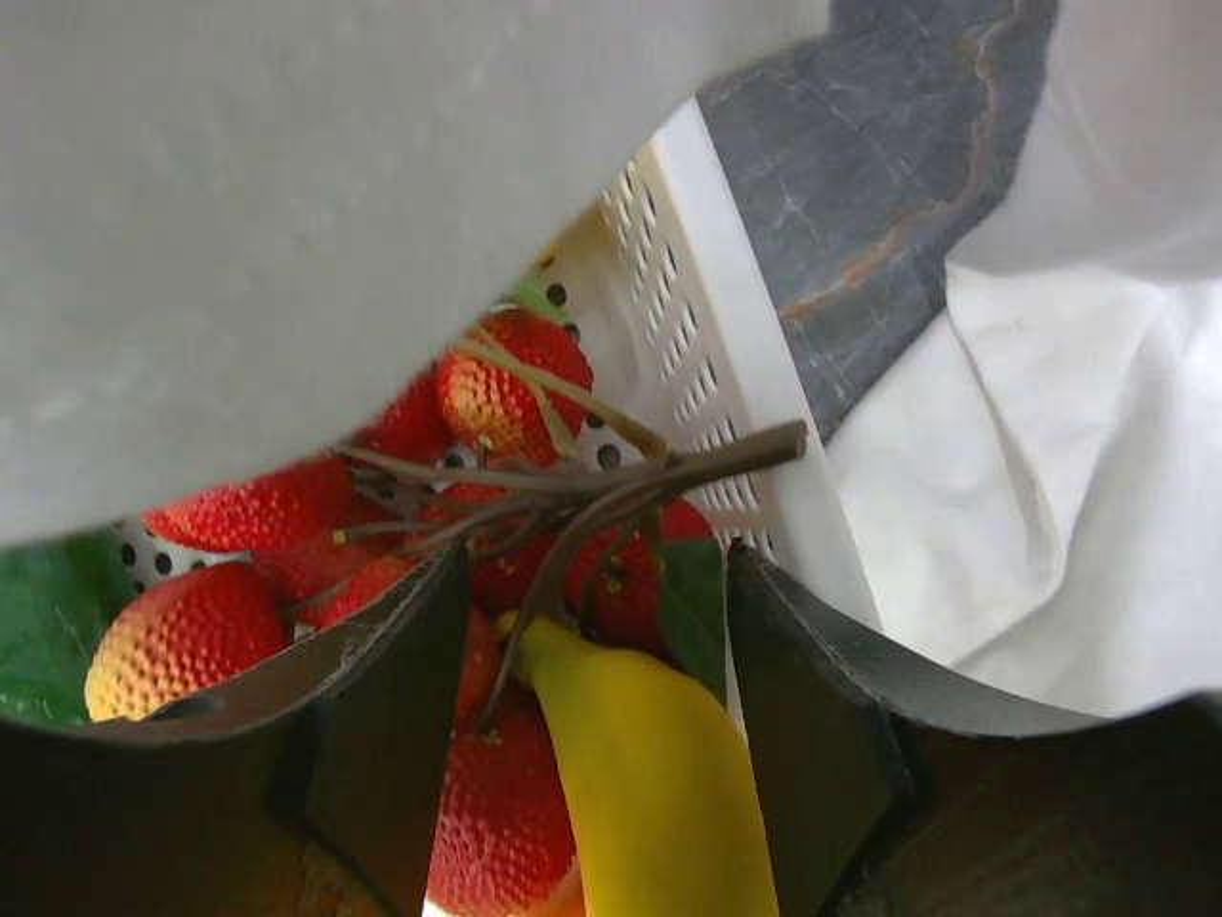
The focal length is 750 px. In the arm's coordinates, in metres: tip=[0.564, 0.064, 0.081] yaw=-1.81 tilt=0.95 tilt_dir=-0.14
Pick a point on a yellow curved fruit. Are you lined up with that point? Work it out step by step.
Yellow curved fruit: pixel (652, 755)
Where the gripper would land if lowered vertically: (601, 563)
Offset right in the picture ≈ 0.012 m
Offset up in the picture ≈ -0.030 m
Picture right, in the arm's axes = (cos(yaw), sin(yaw)) = (cos(-1.81), sin(-1.81)) = (-0.237, -0.972)
Picture up, in the arm's axes = (-sin(yaw), cos(yaw)) = (0.972, -0.237)
Move = offset right · picture right + offset up · picture up = 0.012 · (-0.237, -0.972) + (-0.030) · (0.972, -0.237) = (-0.032, -0.005) m
Target = tip + move = (0.564, 0.064) + (-0.032, -0.005) = (0.532, 0.059) m
Distance to move = √((-0.032)² + (-0.005)²) = 0.032 m
Lined up (within 0.02 m)? 0.032 ≥ 0.02, so no
